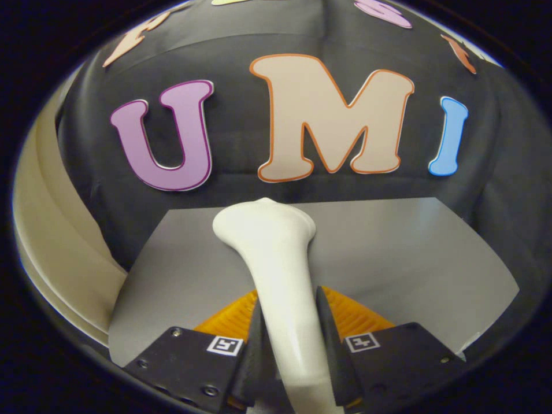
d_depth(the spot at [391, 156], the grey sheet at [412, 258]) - 21.3 cm
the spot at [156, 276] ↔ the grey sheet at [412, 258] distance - 29.9 cm
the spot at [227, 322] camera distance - 8.3 cm
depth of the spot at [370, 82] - 27.4 cm
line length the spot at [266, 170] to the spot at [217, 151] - 11.8 cm
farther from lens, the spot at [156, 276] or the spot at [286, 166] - The spot at [286, 166]
